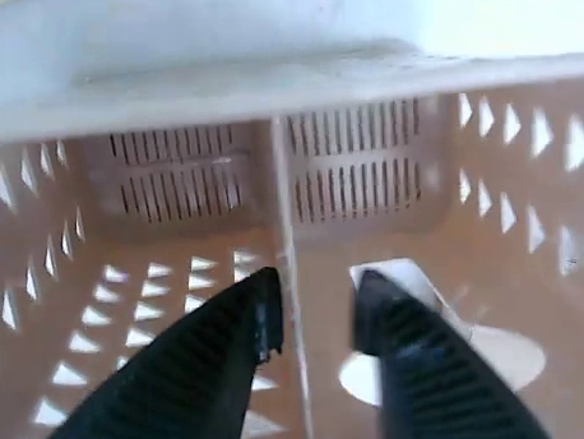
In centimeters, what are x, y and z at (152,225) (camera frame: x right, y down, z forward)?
(-5.8, 0.2, 24.5)

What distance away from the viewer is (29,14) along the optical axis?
8.39 inches

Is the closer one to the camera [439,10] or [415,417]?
[415,417]

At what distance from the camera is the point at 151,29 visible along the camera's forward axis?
0.708 feet

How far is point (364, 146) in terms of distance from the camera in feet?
0.77

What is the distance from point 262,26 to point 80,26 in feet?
0.21

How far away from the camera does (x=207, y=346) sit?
0.11 metres

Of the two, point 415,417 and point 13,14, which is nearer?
point 415,417

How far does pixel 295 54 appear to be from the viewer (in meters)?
0.22

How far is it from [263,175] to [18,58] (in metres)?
0.10

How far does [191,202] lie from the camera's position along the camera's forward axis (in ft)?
0.80

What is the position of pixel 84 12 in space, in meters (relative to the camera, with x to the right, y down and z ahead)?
(-0.074, -0.075, 0.213)

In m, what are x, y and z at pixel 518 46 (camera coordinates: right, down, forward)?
(0.088, -0.067, 0.221)

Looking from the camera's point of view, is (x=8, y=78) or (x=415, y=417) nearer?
(x=415, y=417)

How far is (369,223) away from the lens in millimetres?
244

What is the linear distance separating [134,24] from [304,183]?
87 millimetres

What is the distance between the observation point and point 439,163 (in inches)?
9.25

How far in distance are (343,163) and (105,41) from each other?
0.10 meters

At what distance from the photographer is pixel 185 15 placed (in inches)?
8.44

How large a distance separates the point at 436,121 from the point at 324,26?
2.31 inches

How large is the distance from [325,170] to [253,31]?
61 mm
